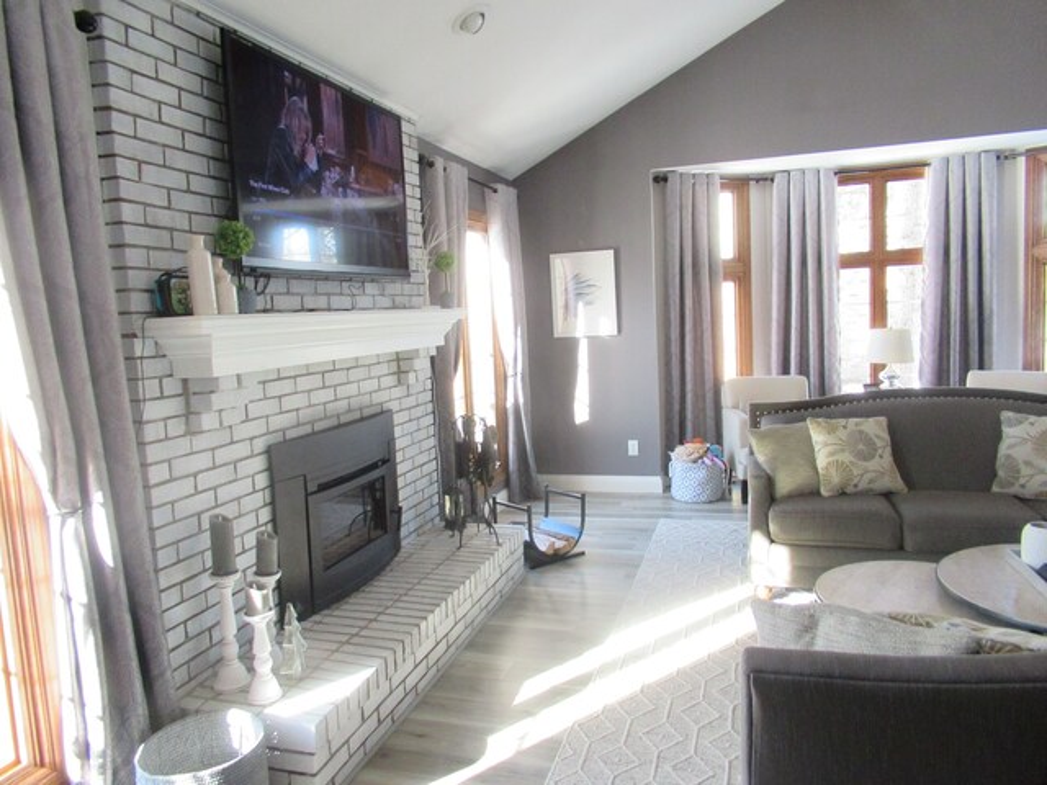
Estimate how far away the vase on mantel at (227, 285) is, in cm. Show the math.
Edges: (220, 257), (226, 314)
Physical size ≈ 17.4 cm
Apparent size = sqrt((226 - 220)^2 + (314 - 257)^2) = 57 px
Focal length ≈ 780 px
Distance from the camera = focal length * physical size / apparent size = 780 * 17.4 / 57 = 238.1 cm
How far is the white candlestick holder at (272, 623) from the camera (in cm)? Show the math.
Edges: (274, 573), (276, 673)
Physical size ≈ 30.5 cm
Apparent size = sqrt((276 - 274)^2 + (673 - 573)^2) = 100 px
Distance from the camera = focal length * physical size / apparent size = 780 * 30.5 / 100 = 237.9 cm
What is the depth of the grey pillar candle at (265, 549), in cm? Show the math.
Edges: (267, 528), (267, 576)
Physical size ≈ 14.7 cm
Apparent size = 576 - 528 = 48 px
Distance from the camera = focal length * physical size / apparent size = 780 * 14.7 / 48 = 238.9 cm
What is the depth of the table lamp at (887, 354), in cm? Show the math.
Edges: (890, 327), (890, 387)
Physical size ≈ 39.0 cm
Apparent size = 387 - 327 = 60 px
Distance from the camera = focal length * physical size / apparent size = 780 * 39.0 / 60 = 507.0 cm
